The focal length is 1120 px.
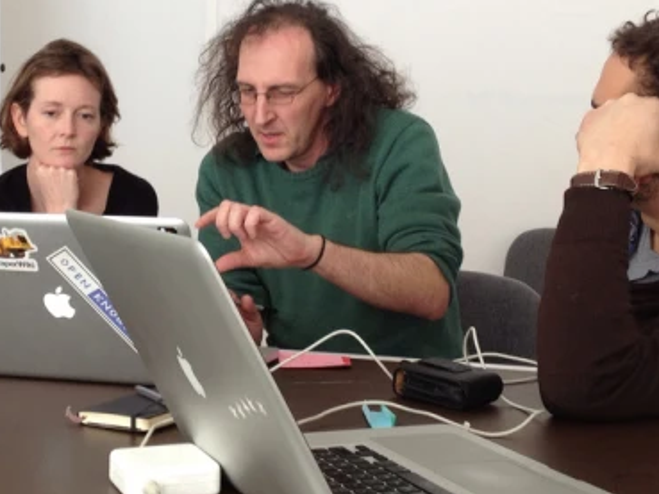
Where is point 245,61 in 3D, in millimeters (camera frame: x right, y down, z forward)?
(-171, -378, 2250)

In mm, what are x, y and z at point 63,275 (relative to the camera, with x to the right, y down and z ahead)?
(-335, 36, 1389)

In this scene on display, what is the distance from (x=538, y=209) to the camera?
11.8 feet

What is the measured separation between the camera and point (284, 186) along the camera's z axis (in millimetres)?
2312

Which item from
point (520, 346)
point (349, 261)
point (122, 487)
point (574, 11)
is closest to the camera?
point (122, 487)

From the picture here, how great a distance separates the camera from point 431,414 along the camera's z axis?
4.40 feet

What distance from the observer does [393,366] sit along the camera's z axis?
165 centimetres

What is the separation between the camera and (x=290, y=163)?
7.61 feet

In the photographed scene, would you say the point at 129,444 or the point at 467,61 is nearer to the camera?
the point at 129,444

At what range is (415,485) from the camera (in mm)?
985

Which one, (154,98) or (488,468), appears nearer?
(488,468)

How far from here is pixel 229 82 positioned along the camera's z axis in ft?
8.16

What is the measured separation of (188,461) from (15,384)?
515 mm

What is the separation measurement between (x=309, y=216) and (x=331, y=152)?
14cm

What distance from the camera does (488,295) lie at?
2308 mm

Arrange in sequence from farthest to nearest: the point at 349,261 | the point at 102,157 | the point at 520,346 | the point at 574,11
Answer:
the point at 574,11
the point at 102,157
the point at 520,346
the point at 349,261

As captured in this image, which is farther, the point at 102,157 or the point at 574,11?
the point at 574,11

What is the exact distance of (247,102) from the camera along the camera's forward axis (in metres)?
2.25

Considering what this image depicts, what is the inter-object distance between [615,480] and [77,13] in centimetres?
301

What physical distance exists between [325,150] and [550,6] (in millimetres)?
1506

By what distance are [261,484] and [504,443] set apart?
15.7 inches

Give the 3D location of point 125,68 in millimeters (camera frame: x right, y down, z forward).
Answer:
(-685, -601, 3697)

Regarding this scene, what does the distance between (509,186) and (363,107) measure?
1.38m
